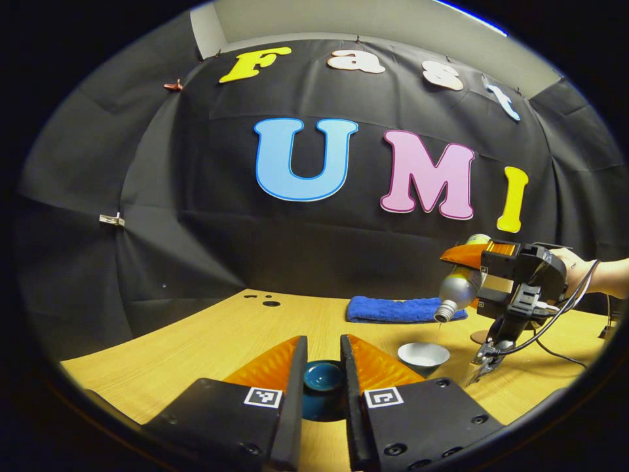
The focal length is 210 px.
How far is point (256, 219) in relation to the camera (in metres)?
0.651

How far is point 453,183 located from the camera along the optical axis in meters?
0.586

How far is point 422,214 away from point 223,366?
0.686 meters

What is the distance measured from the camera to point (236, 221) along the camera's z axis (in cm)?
65.2

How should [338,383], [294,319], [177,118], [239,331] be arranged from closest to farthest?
[338,383], [239,331], [294,319], [177,118]

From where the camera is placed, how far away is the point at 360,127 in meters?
0.601

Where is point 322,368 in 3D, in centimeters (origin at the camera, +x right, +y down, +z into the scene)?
(0.4, 8.9, 10.1)

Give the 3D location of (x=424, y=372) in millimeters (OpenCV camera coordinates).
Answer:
(146, 208, 196)

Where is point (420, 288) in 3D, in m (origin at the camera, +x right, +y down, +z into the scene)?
(0.369, 0.208, 0.647)

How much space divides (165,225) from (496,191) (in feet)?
4.013

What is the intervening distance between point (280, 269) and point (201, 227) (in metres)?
0.324

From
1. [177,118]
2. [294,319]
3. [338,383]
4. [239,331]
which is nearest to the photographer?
[338,383]

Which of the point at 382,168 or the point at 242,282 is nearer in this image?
the point at 382,168

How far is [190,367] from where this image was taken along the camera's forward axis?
0.670 feet

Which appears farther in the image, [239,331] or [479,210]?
[479,210]

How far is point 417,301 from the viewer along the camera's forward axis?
57.6 centimetres

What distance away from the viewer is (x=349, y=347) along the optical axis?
0.112 metres

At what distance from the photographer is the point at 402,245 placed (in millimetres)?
633

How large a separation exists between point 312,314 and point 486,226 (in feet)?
2.307

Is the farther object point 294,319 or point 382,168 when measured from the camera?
point 382,168

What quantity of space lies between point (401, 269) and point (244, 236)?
0.531m

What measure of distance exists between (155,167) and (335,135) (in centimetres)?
62.9

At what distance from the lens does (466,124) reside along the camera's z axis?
567 millimetres
